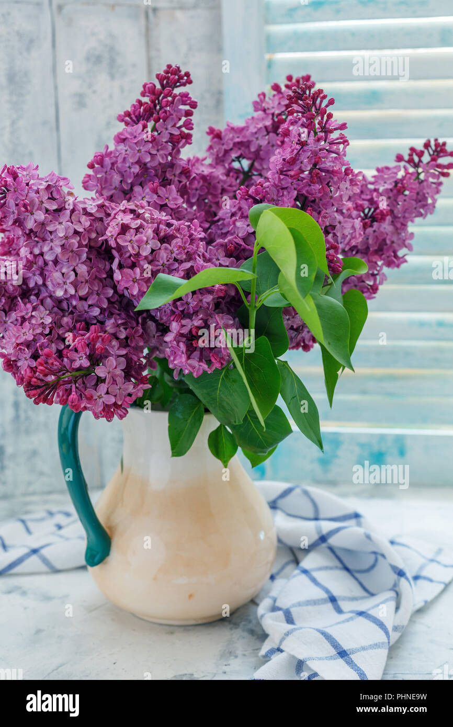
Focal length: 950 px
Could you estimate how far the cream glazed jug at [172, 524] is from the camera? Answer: 32.6 in
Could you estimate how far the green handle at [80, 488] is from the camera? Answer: 32.6 in
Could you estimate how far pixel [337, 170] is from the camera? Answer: 27.8 in
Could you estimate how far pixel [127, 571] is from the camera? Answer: 32.8 in
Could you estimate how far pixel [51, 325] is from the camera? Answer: 27.4 in
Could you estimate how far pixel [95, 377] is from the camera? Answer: 27.1 in
